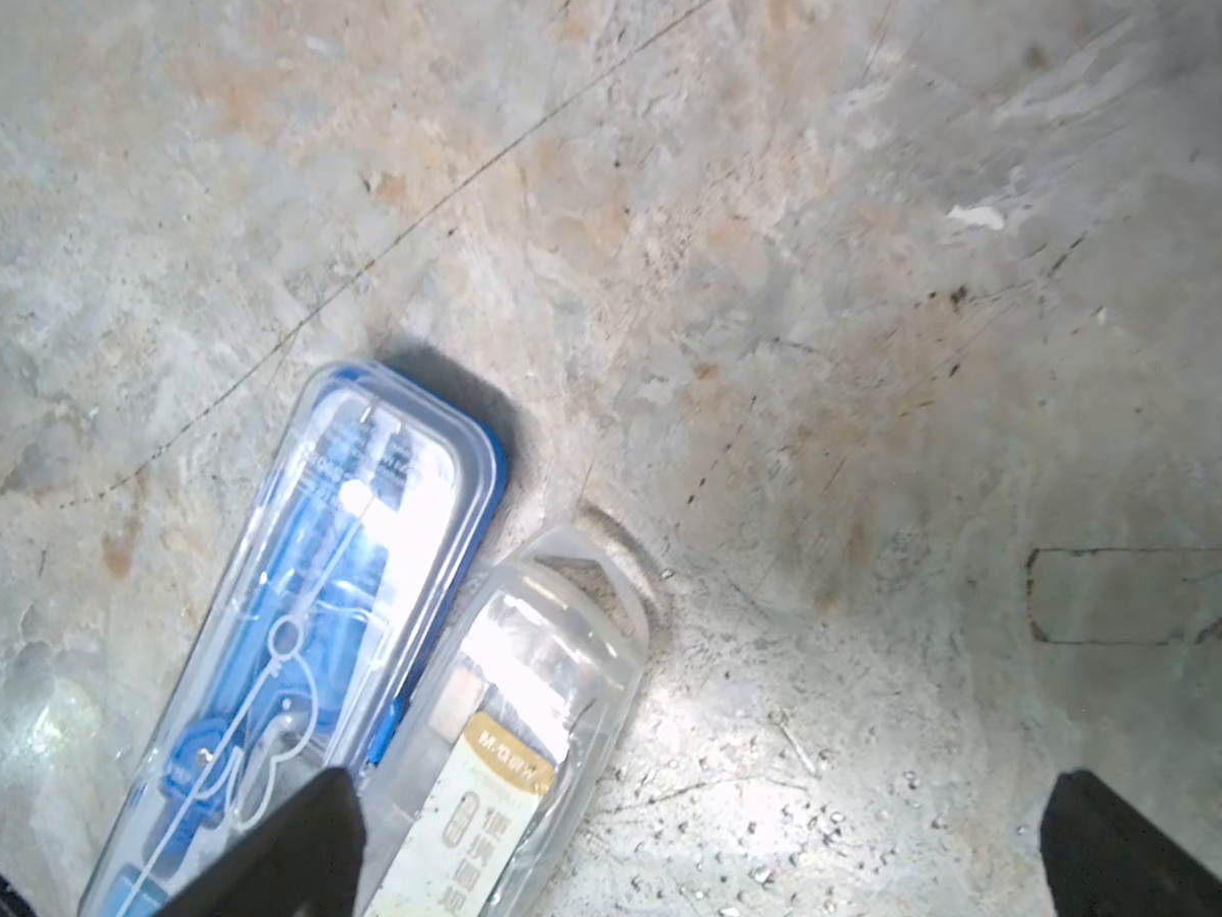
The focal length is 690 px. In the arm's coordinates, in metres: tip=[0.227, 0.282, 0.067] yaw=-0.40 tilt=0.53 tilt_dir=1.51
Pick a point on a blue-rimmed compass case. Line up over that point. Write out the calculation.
Blue-rimmed compass case: at (388, 477)
Going straight down, the gripper lands at: (749, 669)
Offset right in the image ≈ -0.081 m
Offset up in the image ≈ 0.041 m
Image right, in the arm's axes = (cos(yaw), sin(yaw)) = (cos(-0.40), sin(-0.40)) = (0.921, -0.389)
Image up, in the arm's axes = (-sin(yaw), cos(yaw)) = (0.389, 0.921)
Move = offset right × image right + offset up × image up = -0.081 × (0.921, -0.389) + 0.041 × (0.389, 0.921) = (-0.059, 0.069) m
New position = tip + move = (0.227, 0.282) + (-0.059, 0.069) = (0.168, 0.351) m
Length of the move = √((-0.059)² + 0.069²) = 0.091 m
Lined up before moving (within 0.02 m)? 0.091 ≥ 0.02, so no
